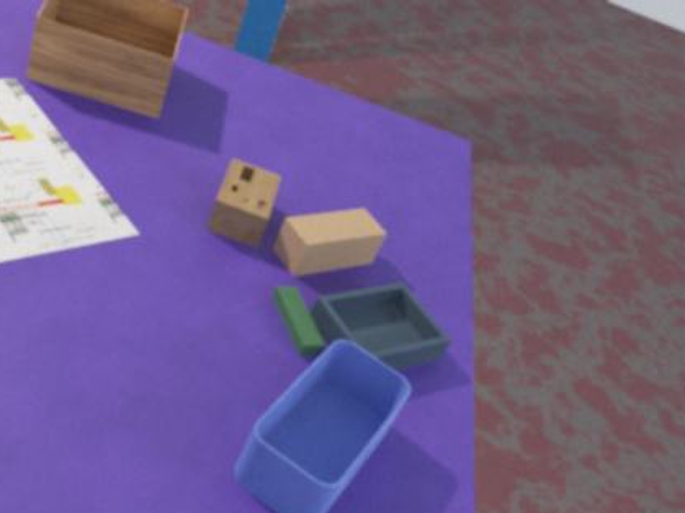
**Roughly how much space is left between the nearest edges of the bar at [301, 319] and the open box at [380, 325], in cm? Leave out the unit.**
0.7

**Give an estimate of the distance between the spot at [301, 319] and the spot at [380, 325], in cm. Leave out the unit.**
9.6

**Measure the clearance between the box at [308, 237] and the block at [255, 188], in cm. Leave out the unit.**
1.7

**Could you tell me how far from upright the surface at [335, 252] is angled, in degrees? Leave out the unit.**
0

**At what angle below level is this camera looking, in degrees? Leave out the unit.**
35

